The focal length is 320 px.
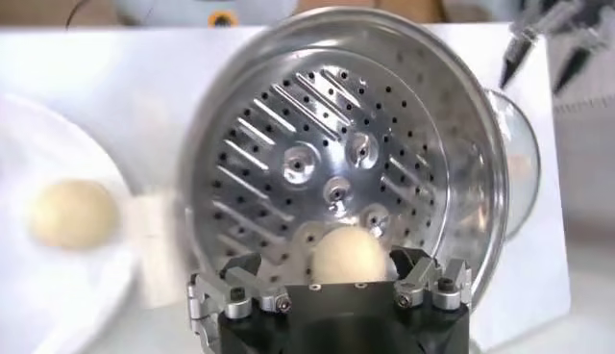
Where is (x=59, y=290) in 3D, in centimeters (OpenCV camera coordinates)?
(-29.0, 12.5, 36.3)

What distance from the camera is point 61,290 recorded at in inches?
14.32

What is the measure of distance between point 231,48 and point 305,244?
0.292m

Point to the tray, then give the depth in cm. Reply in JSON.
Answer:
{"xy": [288, 125], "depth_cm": 30.9}

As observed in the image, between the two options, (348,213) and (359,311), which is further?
(348,213)

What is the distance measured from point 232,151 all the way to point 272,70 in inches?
3.27

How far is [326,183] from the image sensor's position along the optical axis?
12.69 inches

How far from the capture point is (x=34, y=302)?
35.6 cm

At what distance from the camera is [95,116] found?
1.247 feet

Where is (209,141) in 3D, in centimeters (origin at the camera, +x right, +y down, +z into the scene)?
(-8.4, -3.2, 26.3)

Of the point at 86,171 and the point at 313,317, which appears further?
the point at 86,171

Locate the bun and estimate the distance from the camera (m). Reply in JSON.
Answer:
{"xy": [350, 255], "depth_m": 0.292}

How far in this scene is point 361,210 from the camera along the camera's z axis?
0.335 meters

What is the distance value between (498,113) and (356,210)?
417 millimetres

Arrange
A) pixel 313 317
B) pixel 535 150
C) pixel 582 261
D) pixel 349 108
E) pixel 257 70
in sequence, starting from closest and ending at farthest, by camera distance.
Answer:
1. pixel 313 317
2. pixel 257 70
3. pixel 349 108
4. pixel 535 150
5. pixel 582 261

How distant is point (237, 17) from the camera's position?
97.0 centimetres

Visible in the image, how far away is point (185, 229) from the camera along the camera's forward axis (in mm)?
237

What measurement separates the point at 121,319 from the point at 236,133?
0.292 meters

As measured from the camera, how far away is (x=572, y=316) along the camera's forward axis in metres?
0.624
